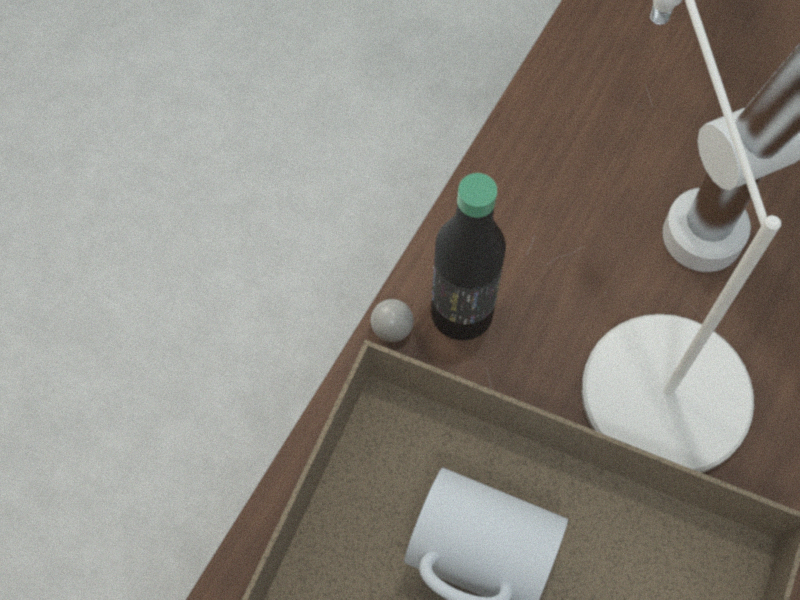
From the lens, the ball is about 106 centimeters away.
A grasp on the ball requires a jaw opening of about 4 centimeters.
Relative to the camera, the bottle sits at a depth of 96 centimeters.
